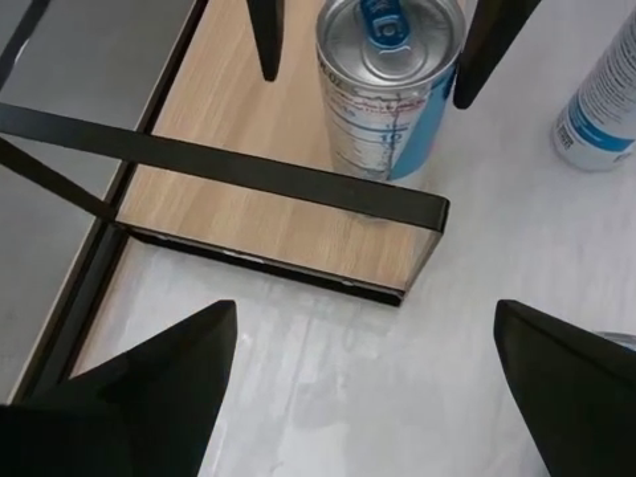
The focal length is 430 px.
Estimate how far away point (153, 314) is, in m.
0.309
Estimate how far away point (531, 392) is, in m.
0.089
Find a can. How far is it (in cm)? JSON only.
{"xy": [387, 40], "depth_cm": 14.8}
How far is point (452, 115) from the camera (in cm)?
33.5
